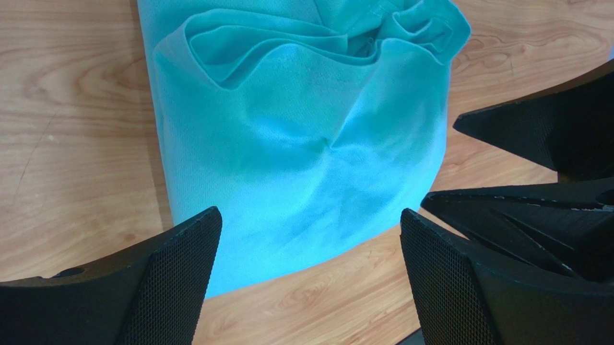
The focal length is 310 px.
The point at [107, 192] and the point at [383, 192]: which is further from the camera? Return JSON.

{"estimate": "point at [383, 192]"}

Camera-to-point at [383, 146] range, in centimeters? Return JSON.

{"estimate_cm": 24.1}

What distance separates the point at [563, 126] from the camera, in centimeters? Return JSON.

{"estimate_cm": 20.4}

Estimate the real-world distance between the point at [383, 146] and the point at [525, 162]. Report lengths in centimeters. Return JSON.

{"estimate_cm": 33.5}

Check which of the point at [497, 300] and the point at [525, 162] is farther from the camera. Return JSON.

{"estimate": "point at [525, 162]"}

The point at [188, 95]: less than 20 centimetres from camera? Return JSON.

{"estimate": true}

